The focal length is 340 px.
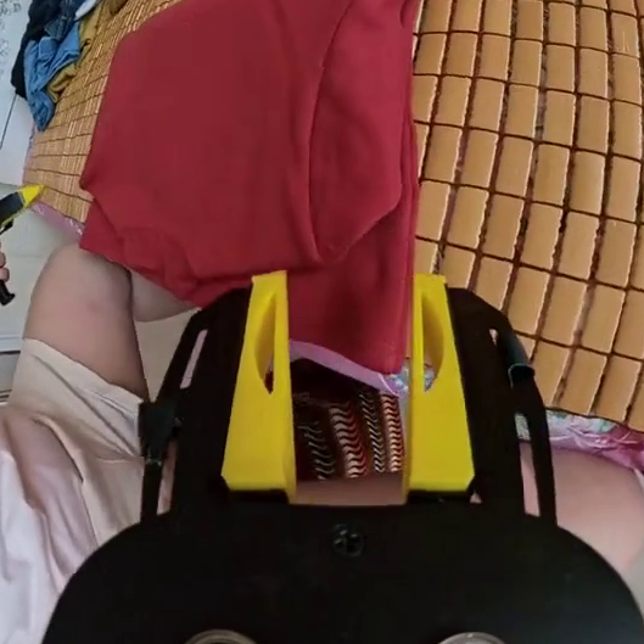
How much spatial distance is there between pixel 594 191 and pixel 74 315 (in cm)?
60.8

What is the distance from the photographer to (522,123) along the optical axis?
0.17 m

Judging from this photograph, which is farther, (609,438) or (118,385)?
(118,385)

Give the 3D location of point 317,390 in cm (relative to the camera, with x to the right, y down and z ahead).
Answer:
(-0.9, 12.0, 59.7)

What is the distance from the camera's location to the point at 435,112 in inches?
7.62

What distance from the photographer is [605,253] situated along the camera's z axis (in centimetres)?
15.3

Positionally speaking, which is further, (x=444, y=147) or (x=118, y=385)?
(x=118, y=385)

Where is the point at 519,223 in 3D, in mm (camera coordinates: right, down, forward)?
(119, -57, 178)

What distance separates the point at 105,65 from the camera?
1.558 ft

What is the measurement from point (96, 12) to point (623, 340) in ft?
3.82

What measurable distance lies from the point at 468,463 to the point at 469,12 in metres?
0.28

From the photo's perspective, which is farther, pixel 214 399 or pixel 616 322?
pixel 616 322

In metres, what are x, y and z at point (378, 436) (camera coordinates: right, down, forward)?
(0.092, 0.195, 0.562)

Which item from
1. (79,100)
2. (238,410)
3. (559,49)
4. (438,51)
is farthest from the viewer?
(79,100)

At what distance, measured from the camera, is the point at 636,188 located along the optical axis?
136 millimetres

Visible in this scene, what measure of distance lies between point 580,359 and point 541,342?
0.03 m

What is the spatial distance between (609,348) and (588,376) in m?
0.02

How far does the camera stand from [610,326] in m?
0.16

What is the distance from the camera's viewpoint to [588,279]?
0.16m

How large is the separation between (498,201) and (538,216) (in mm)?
27

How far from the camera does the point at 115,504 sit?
264 mm

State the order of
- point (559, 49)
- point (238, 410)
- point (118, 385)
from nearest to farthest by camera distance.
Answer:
point (238, 410)
point (559, 49)
point (118, 385)

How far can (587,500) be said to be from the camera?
0.535 ft
